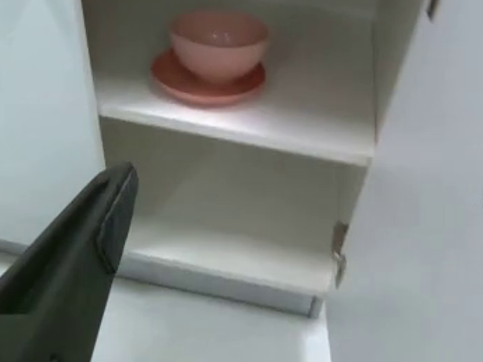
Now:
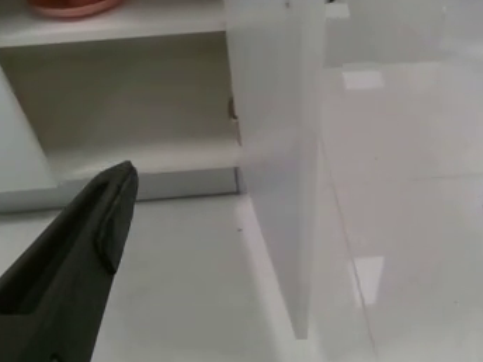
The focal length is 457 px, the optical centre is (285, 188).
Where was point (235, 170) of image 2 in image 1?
[315, 297]
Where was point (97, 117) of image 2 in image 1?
[180, 188]
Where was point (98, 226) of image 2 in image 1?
on the gripper
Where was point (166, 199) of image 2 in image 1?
[228, 302]
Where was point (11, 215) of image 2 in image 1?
hidden
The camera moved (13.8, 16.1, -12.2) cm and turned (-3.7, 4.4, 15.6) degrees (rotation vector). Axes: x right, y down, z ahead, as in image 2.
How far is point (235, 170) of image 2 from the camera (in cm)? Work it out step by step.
Same point in image 1: (315, 297)
Lens distortion: small
Corrected for the turn = (315, 297) rotated by (3.7, -4.4, -15.6) degrees = (304, 259)
Parallax in y = 259 - 170 = 89 px
Pixels from centre = 259 - 188 = 71 px
Depth = (focal length · move down - pixels from centre · move ahead) / parallax = (457 · 16.1 - 71 · (-12.2)) / 89 = (7357.7 - (-866.2)) / 89 = 8223.9 / 89 = 92.4 cm
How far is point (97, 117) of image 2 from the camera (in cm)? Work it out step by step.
Same point in image 1: (180, 188)
Lens distortion: small
Corrected for the turn = (180, 188) rotated by (3.7, -4.4, -15.6) degrees = (143, 192)
Parallax in y = 192 - 117 = 75 px
Pixels from centre = 192 - 188 = 4 px
Depth = (focal length · move down - pixels from centre · move ahead) / parallax = (457 · 16.1 - 4 · (-12.2)) / 75 = (7357.7 - (-48.8)) / 75 = 7406.5 / 75 = 98.8 cm
